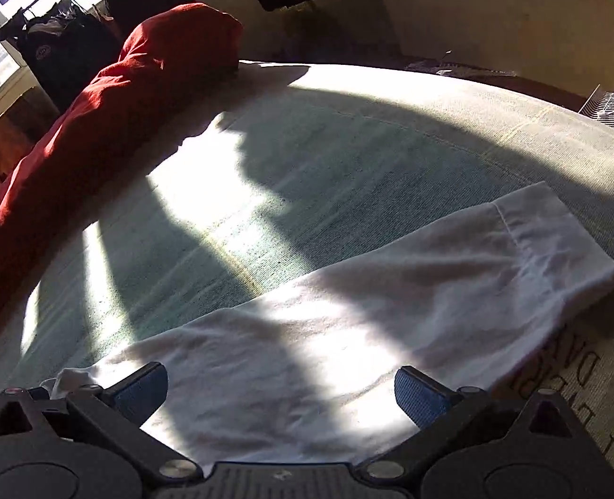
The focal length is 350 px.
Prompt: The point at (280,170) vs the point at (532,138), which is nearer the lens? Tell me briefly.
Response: The point at (532,138), it seems.

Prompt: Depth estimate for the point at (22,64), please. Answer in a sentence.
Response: That's 140.4 centimeters.

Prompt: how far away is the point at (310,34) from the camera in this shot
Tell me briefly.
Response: Somewhere near 183.4 centimeters.

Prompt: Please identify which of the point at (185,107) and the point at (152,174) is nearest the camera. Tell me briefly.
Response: Looks like the point at (152,174).

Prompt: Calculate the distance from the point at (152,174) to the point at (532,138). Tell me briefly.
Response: Estimated: 47.6 centimeters.

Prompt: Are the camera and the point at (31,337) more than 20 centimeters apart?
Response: yes

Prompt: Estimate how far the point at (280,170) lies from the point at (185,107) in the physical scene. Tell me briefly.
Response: ~43.6 centimeters

